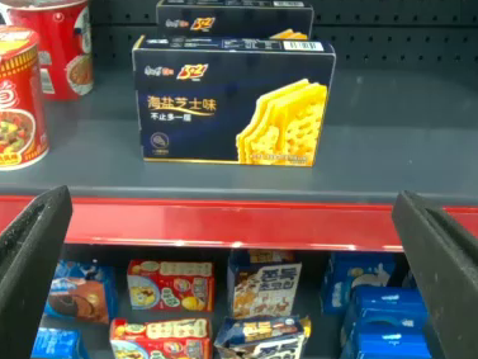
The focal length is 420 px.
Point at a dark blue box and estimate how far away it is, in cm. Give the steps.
Location: (189, 17)
Edge pixels: (156, 16), (312, 20)
Size in the image = √((312 − 156)² + (20 − 16)²) = 156 px
Actual size ≈ 15.7 cm
Distance = focal length × actual size / size in the image = 420 × 15.7 / 156 = 42.3 cm
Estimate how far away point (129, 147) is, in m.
0.40
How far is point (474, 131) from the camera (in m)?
0.44
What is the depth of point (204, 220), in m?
0.35
